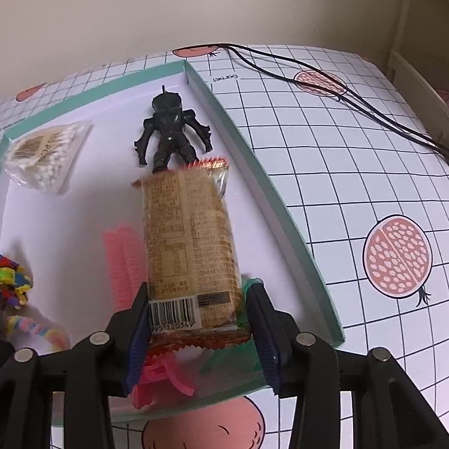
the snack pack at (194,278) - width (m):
0.038
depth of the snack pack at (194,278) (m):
0.103
